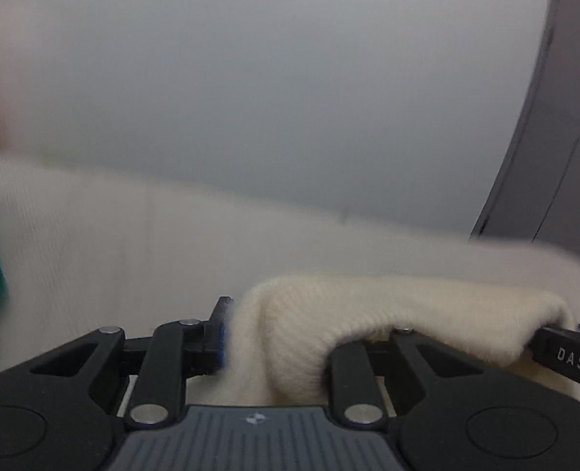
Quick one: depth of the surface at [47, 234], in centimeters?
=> roughly 30.1 cm
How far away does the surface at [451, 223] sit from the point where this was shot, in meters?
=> roughly 1.741 m
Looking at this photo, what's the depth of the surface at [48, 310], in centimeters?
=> roughly 23.3 cm
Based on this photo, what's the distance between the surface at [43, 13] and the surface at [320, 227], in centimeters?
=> roughly 140.0 cm
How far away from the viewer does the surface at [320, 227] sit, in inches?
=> roughly 17.8 in
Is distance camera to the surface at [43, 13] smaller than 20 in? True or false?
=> false
